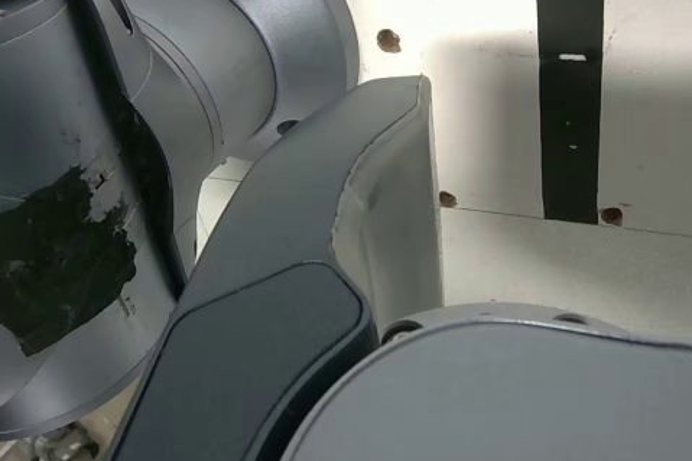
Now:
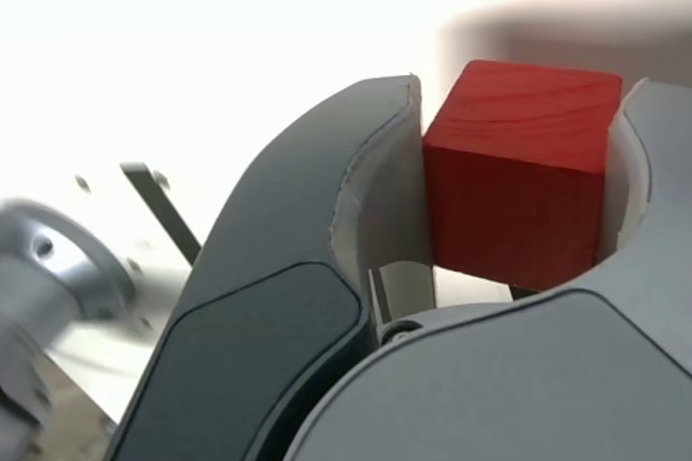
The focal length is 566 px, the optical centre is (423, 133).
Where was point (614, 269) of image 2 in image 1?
on the gripper
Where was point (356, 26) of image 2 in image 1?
out of view
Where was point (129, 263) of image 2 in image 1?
[378, 34]
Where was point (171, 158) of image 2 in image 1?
out of view
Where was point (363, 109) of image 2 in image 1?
moved
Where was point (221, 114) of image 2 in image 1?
out of view
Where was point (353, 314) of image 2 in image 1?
on the gripper
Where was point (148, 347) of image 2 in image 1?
hidden
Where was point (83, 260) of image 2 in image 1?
[309, 7]
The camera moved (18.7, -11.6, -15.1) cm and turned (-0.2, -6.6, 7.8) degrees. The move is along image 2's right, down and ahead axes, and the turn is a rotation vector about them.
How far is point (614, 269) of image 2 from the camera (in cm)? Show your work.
Same point in image 1: it moves with the camera, so can't triangulate
Depth ≈ 6.5 cm
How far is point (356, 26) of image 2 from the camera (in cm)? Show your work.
Same point in image 1: out of view, so can't triangulate
Depth ≈ 18.9 cm
